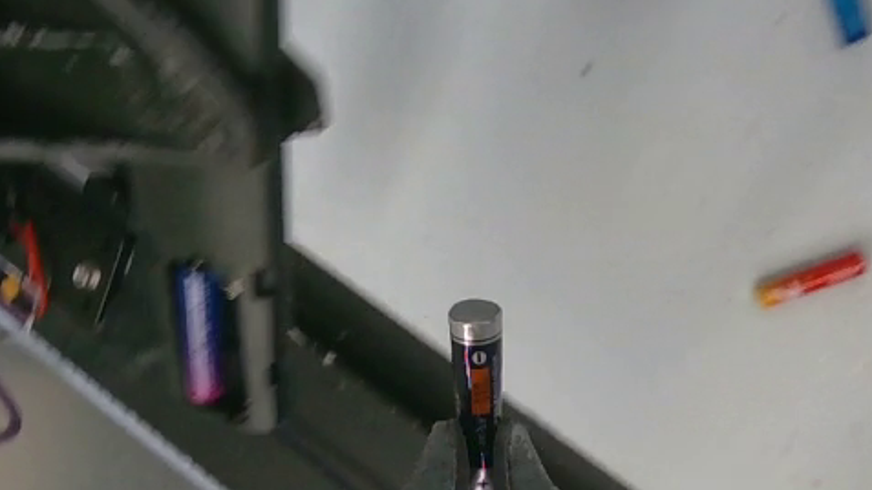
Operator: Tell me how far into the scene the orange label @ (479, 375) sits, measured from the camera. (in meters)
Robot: about 0.138 meters
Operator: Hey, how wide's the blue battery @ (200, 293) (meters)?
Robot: about 0.013 meters
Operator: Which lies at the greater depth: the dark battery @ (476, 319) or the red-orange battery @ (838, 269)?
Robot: the red-orange battery
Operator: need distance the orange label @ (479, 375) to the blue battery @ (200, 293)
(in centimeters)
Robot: about 8.4 centimeters
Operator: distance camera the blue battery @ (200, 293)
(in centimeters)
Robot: about 18.0 centimeters
